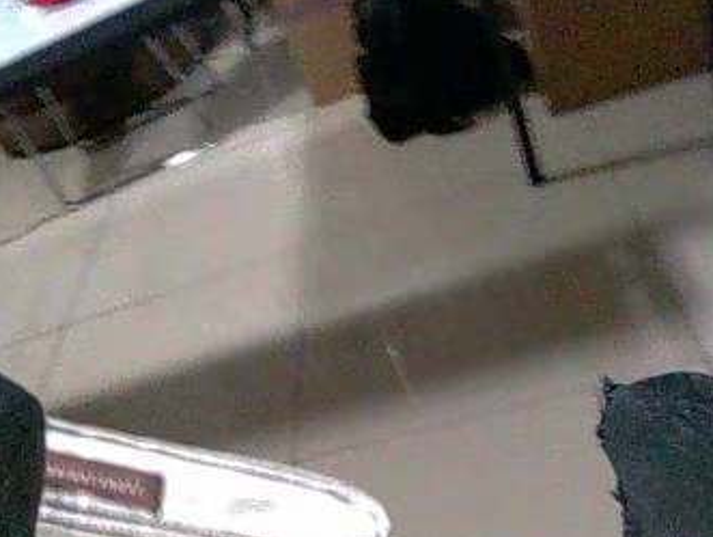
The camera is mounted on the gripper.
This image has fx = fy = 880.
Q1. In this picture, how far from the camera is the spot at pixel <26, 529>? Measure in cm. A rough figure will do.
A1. 9 cm

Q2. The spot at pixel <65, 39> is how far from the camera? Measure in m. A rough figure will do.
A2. 0.62 m

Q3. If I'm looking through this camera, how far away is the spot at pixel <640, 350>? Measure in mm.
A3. 1104 mm

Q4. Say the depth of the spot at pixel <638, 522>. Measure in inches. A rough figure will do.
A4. 4 in

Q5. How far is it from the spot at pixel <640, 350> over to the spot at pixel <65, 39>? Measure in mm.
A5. 787 mm

